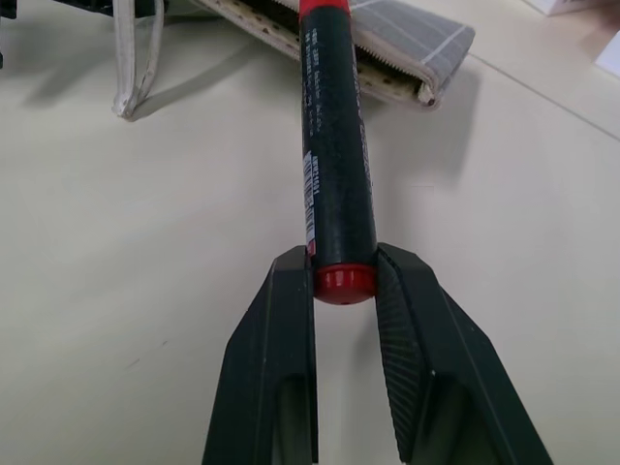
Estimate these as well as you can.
Operator: Does the photo show a red marker? Yes or no?
Robot: yes
Operator: Using depth, how far is the surface at x=357, y=216 from the surface at x=531, y=81?
Robot: 0.278 m
